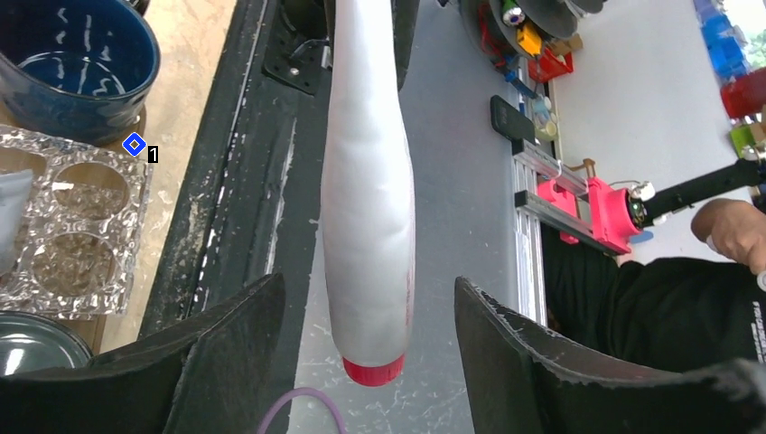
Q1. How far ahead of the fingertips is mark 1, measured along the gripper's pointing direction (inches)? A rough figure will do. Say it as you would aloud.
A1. seven inches

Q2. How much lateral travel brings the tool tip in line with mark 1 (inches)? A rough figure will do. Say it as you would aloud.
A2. eight inches left

